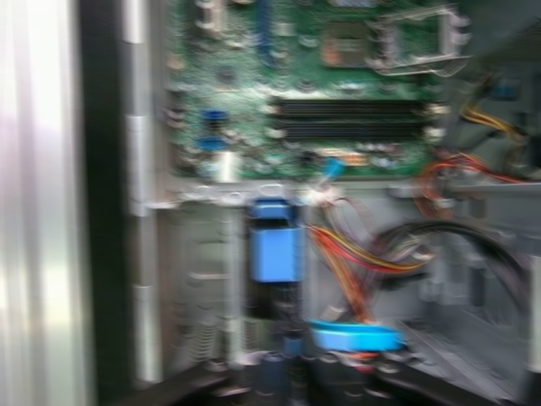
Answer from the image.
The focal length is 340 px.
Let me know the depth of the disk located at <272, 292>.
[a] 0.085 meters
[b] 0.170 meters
[b]

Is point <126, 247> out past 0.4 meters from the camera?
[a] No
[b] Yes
[a]

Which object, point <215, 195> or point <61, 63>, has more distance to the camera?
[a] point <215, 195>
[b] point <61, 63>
[b]

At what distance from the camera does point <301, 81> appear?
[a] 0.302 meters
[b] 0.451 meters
[a]

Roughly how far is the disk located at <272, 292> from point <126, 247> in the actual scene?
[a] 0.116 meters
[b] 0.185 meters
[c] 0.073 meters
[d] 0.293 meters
[c]

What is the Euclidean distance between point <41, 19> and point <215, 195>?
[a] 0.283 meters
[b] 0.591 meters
[a]

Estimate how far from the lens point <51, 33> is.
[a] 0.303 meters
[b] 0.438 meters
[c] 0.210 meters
[a]

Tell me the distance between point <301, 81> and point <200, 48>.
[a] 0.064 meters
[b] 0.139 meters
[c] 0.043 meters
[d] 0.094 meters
[d]

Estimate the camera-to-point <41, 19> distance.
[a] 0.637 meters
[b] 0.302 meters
[b]

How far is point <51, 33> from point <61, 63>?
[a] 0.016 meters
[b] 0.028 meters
[b]

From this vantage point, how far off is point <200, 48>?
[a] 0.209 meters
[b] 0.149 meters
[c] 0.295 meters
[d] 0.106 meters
[c]

